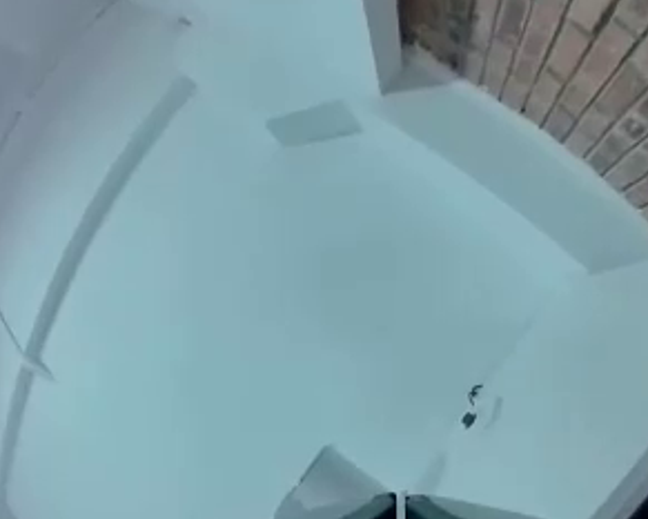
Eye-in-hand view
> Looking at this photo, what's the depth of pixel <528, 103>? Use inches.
23.9 in
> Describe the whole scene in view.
Most of the view is a smooth, pale blue-white surface with a long, curved grey band along the left side. A patch of brown, brick-like pattern shows in the upper right corner, next to a pale raised edge. Dark tips and pale grey shapes are visible at the bottom edge, and there is a small dark mark on the pale surface to the lower right.
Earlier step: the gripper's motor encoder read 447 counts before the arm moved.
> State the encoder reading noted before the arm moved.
The encoder read 447 counts.
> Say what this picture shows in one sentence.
It shows a largely empty, pale blue-white surface with a curved grey band on the left, a small dark mark at the lower right and a brown brick-like pattern in the top right corner.
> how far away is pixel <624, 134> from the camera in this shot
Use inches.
17.7 in
